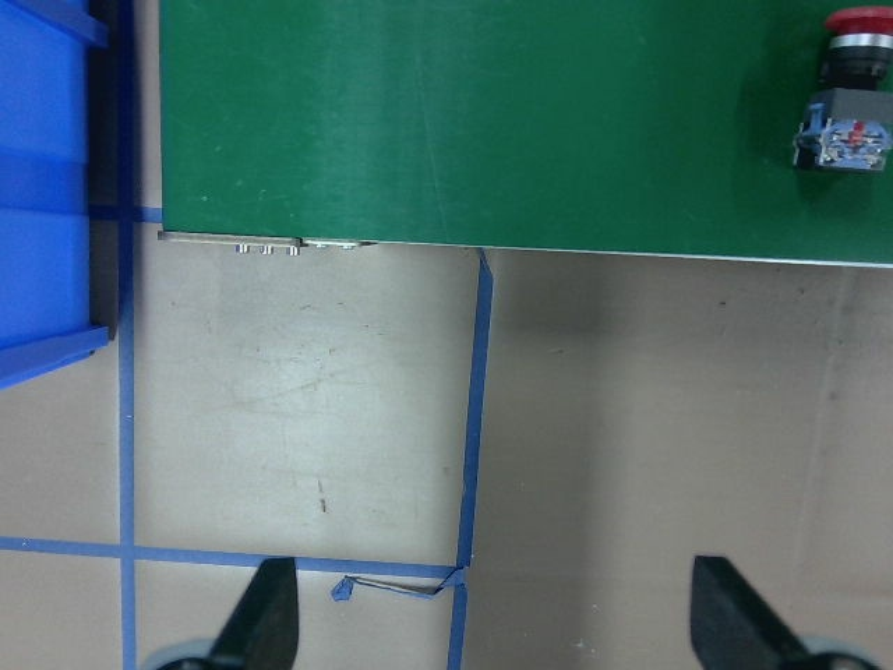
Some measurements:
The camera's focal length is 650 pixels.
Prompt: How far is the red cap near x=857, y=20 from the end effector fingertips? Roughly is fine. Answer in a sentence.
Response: The gap between the jaw tips and the red cap near x=857, y=20 is about 13 inches.

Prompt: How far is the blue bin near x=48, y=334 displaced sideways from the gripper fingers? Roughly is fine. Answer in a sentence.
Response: With respect to the gripper tips, the lateral displacement of the blue bin near x=48, y=334 is 10 inches to the left.

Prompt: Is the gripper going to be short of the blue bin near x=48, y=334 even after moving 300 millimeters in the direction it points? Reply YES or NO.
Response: NO

